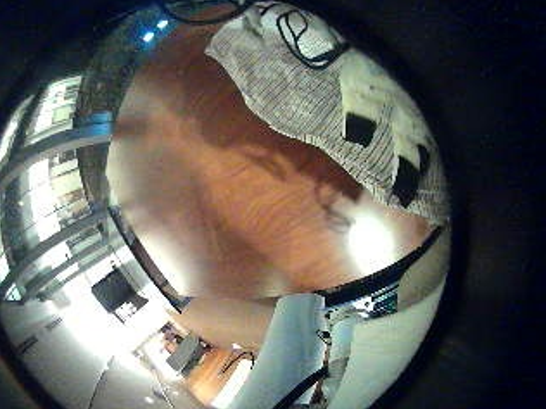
Q1. Length of the straight line joining pixel column 329, row 282 and pixel column 199, row 321? Measure in inches. Format: JSON
A1. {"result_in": 150.0}

Q2. Give the depth of pixel column 329, row 282 relative to the camera. Measure in inches. Format: JSON
A2. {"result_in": 7.3}

Q3. Is pixel column 199, row 321 or pixel column 237, row 178 the nearer one? Format: JSON
A3. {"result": "pixel column 237, row 178"}

Q4. Which has the lower depth value, pixel column 137, row 206 or pixel column 133, row 137? Format: JSON
A4. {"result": "pixel column 133, row 137"}

Q5. Distance from camera to pixel column 263, row 178: does it exceed 5 inches? Format: JSON
A5. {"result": true}

Q6. What's the depth to pixel column 313, row 242? Measure in inches. Format: JSON
A6. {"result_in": 6.9}

